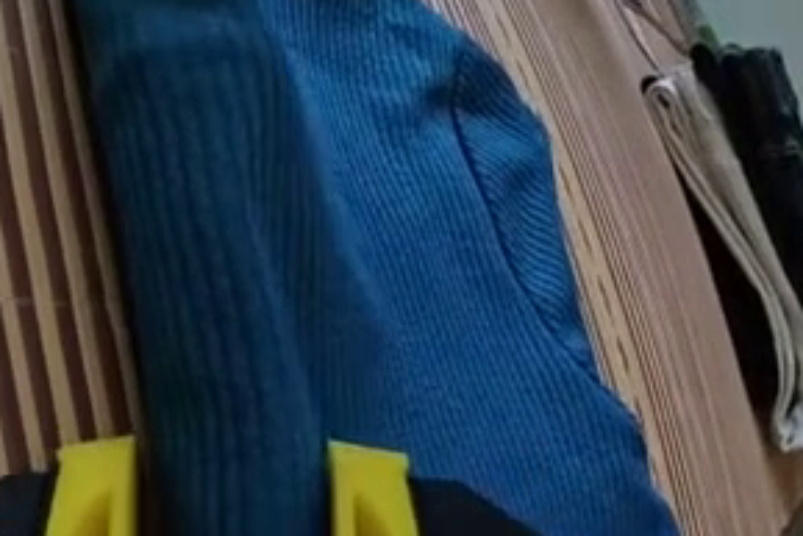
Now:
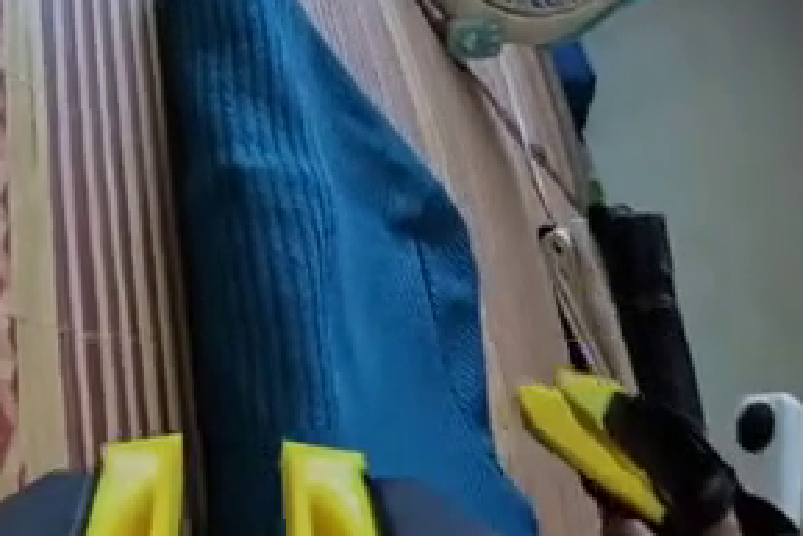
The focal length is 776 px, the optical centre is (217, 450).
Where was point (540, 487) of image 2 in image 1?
[669, 381]
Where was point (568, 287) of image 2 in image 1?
[682, 144]
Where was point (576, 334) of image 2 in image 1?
[698, 195]
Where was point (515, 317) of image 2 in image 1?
[620, 187]
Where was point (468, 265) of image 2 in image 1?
[531, 134]
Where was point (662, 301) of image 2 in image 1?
[790, 146]
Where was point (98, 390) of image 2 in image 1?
out of view
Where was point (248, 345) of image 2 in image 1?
[151, 274]
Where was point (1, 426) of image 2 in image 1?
out of view
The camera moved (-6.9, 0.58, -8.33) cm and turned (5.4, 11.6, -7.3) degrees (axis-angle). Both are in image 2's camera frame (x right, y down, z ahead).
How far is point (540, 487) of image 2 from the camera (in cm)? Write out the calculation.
In image 1: (669, 381)
Lens distortion: too large to triangulate
Depth by eye ≈ 75.0 cm
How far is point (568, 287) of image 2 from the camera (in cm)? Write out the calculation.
In image 1: (682, 144)
Lens distortion: too large to triangulate
Depth by eye ≈ 109.4 cm
